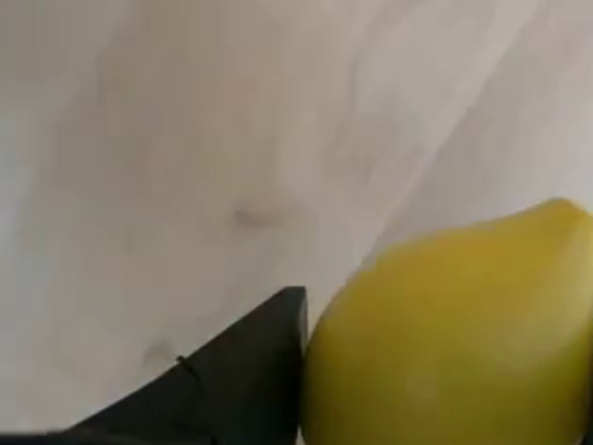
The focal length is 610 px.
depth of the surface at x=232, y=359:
7.6 centimetres.
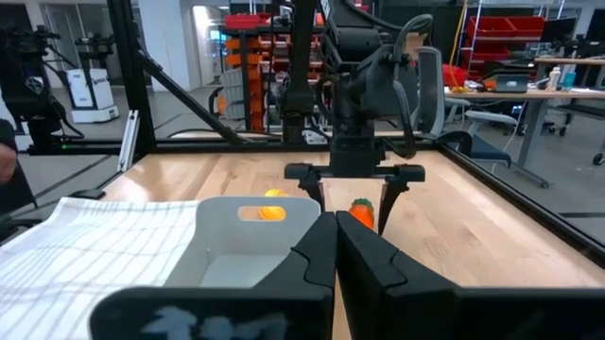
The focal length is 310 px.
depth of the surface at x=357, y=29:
39.5 centimetres.
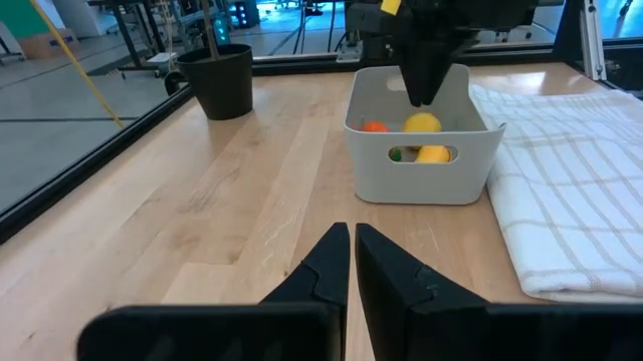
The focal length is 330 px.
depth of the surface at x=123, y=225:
33.7 centimetres.
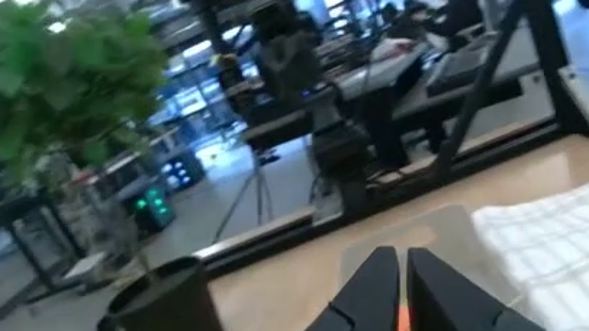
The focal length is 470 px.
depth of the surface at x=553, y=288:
36.6 centimetres.
